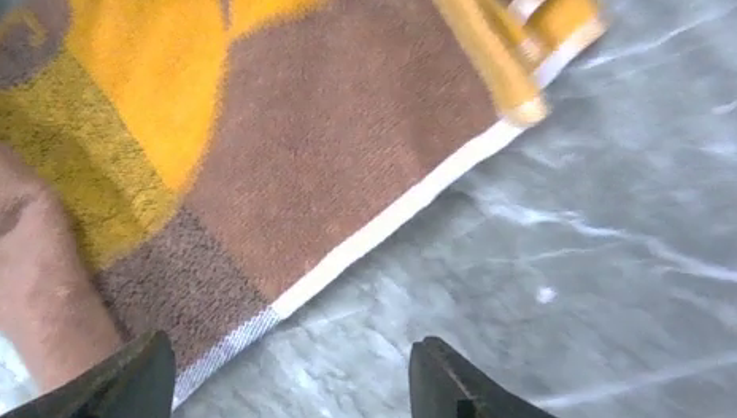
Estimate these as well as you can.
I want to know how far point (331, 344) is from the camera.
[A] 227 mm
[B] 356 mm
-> [A]
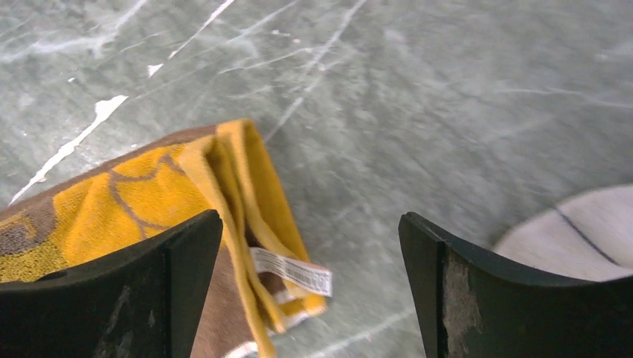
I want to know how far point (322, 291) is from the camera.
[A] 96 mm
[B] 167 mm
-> [B]
